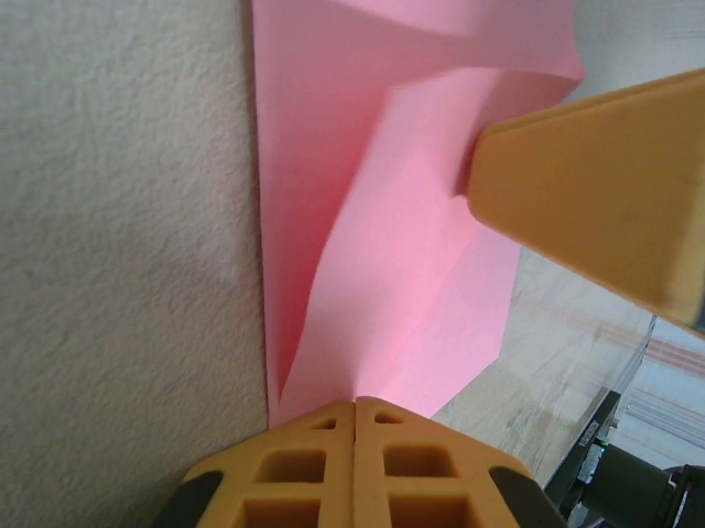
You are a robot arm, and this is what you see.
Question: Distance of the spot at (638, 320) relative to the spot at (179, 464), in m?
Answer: 0.502m

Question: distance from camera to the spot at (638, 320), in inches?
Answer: 17.5in

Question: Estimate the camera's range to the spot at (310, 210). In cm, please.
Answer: 6.6cm

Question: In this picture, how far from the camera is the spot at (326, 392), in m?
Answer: 0.085m

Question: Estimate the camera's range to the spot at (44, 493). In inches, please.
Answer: 2.0in

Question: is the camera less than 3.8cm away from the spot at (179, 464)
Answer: Nope

